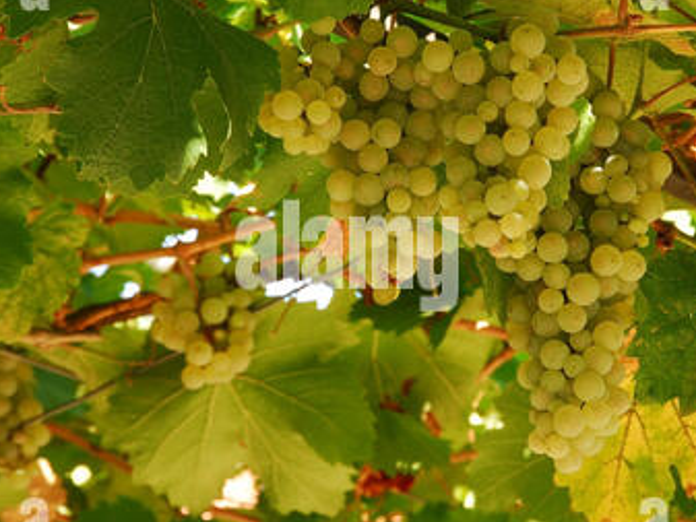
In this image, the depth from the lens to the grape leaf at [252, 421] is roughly 124 cm.
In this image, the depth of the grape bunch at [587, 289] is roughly 80 cm.
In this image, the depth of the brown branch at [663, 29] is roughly 79 cm.
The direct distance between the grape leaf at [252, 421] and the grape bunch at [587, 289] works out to 49 cm.
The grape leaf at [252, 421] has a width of 14 cm.
